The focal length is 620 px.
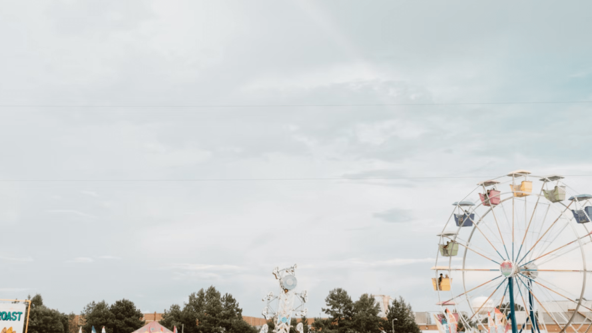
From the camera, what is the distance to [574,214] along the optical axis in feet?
137

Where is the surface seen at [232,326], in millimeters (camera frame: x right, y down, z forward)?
(-7879, 19866, 77696)

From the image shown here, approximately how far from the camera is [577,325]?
3025 inches

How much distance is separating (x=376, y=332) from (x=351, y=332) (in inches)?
134

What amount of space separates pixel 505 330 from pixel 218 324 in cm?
4525

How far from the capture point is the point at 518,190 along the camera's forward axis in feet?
144

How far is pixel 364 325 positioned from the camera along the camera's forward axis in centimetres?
8017

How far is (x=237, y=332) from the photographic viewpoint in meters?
77.8

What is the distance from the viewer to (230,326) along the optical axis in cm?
7788

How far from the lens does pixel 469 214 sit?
4601 cm

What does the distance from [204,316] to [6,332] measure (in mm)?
60847

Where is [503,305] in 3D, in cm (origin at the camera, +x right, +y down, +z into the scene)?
(1634, 1094, 4979)

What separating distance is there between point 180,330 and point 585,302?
2092 inches

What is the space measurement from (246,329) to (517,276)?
43.2 meters

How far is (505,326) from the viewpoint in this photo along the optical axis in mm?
41628

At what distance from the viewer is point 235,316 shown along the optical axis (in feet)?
260

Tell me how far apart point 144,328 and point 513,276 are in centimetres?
3073

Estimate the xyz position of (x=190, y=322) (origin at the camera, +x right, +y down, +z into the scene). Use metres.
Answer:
(-13.45, 19.69, 79.21)
